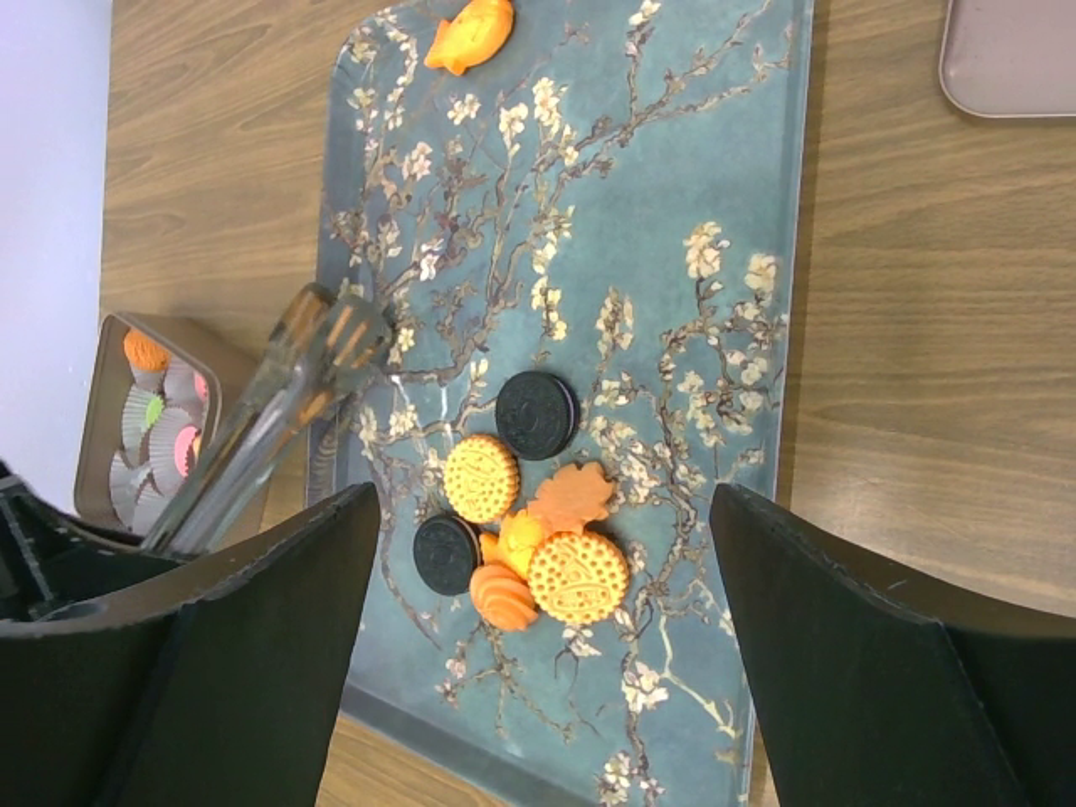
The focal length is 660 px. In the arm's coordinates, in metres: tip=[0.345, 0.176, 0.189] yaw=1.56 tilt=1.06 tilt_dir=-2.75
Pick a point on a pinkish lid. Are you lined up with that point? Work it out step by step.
Pinkish lid: at (1009, 59)
Going straight down, the gripper lands at: (761, 459)
Error right in the picture ≈ 0.093 m
Error up in the picture ≈ 0.146 m
Picture right, in the arm's axes = (cos(yaw), sin(yaw)) = (cos(1.56), sin(1.56)) = (0.011, 1.000)
Picture up, in the arm's axes = (-sin(yaw), cos(yaw)) = (-1.000, 0.011)
Move = error right * picture right + error up * picture up = 0.093 * (0.011, 1.000) + 0.146 * (-1.000, 0.011) = (-0.145, 0.095) m
Goal = tip + move = (0.345, 0.176) + (-0.145, 0.095) = (0.200, 0.271) m
Length of the move = sqrt((-0.145)^2 + 0.095^2) = 0.173 m
Lined up (within 0.02 m)? 0.173 >= 0.02, so no
